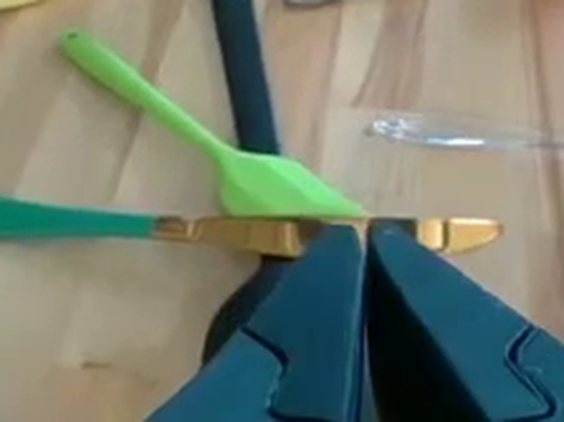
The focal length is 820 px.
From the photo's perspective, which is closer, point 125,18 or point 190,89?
point 190,89

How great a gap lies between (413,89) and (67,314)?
0.19m

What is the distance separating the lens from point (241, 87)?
39.2 centimetres

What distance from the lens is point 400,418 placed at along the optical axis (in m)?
0.09

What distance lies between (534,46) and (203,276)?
0.655 feet

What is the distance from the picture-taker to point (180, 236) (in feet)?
1.11

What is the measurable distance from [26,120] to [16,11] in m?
0.09

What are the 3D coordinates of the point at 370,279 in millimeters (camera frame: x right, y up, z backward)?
(10, -7, -92)

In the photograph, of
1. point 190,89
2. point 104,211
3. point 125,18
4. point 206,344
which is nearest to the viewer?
point 206,344

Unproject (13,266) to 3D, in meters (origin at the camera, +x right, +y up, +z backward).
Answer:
(-0.110, -0.022, -0.345)

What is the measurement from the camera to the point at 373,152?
36.7 cm

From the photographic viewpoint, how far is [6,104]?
40.5 cm

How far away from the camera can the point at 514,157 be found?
1.174 feet

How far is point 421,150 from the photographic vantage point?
1.198 feet

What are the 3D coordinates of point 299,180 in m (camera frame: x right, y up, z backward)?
(0.007, 0.013, -0.335)

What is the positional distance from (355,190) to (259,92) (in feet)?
0.24

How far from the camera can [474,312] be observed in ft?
0.26

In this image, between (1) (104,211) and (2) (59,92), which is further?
(2) (59,92)

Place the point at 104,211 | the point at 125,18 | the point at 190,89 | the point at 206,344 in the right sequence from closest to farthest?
the point at 206,344 → the point at 104,211 → the point at 190,89 → the point at 125,18

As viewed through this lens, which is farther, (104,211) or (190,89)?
(190,89)

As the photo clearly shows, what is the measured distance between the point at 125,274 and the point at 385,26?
18.5 centimetres

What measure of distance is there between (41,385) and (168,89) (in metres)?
0.16

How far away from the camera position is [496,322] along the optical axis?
3.07 inches
